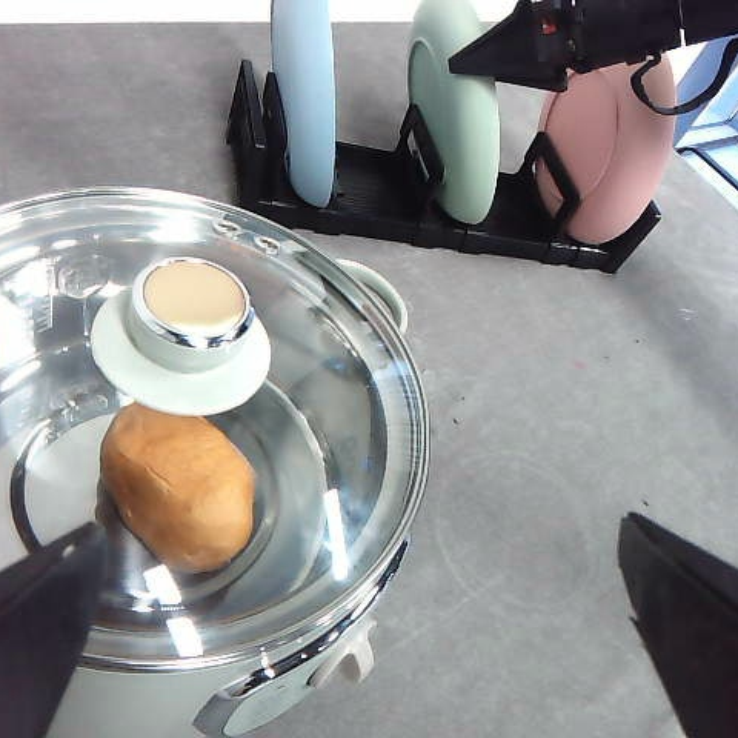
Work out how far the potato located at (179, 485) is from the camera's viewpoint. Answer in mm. Estimated at 325 mm.
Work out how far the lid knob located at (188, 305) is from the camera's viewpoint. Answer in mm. Estimated at 267 mm.
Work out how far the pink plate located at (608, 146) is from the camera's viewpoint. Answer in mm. Estimated at 631 mm.
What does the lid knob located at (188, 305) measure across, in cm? That'd be about 6.0 cm.
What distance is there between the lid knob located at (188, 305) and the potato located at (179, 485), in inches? Roughly 3.9 in in a straight line.
